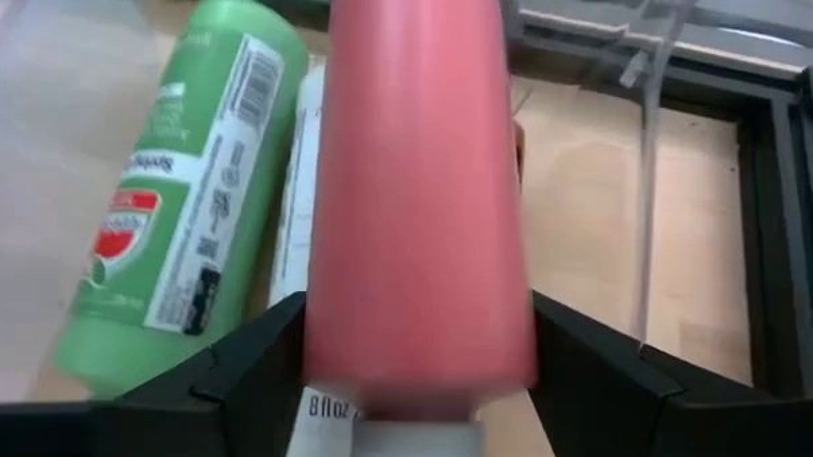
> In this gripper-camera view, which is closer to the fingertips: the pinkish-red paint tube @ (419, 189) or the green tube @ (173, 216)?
the pinkish-red paint tube
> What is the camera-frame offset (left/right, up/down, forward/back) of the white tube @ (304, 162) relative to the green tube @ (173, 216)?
3.7 centimeters to the right; 1.8 centimeters up; 1.1 centimeters forward
